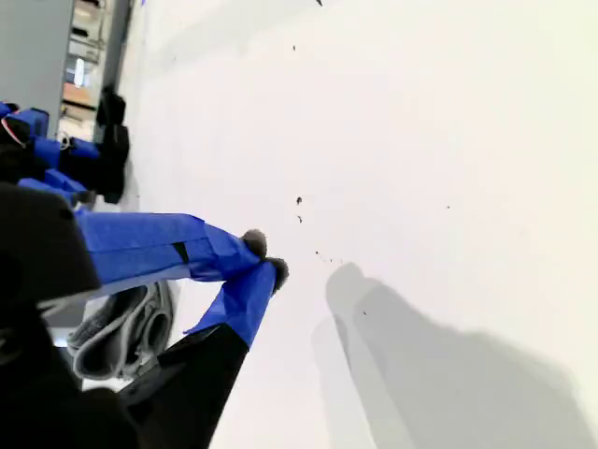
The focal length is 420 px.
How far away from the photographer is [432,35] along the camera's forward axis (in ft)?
0.439

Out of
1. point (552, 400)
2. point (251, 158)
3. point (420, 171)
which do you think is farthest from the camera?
point (251, 158)

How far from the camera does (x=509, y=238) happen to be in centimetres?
10.4

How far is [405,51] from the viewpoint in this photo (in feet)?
0.468

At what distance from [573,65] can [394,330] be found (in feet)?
0.276

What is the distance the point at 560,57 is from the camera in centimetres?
9.8

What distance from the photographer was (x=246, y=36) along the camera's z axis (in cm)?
26.9

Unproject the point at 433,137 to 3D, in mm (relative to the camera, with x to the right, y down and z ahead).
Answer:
(39, -26, 128)

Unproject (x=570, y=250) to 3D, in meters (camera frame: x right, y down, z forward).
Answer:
(0.058, 0.006, 0.092)

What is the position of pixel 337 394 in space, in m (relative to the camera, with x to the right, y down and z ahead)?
(0.012, 0.060, 0.149)

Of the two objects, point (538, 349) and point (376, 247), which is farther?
point (376, 247)

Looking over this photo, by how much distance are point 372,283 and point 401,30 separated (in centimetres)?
8.7

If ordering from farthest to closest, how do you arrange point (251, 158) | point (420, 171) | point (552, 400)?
point (251, 158) → point (420, 171) → point (552, 400)

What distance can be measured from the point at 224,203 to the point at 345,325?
0.136 meters

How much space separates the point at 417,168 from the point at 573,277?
54 mm

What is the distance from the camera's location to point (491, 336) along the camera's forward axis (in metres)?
0.105

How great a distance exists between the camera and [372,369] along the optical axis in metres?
0.137

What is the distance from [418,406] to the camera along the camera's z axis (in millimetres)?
120

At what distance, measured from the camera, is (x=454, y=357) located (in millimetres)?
113

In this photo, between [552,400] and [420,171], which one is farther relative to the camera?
[420,171]

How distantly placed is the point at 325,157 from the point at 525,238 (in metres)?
0.091
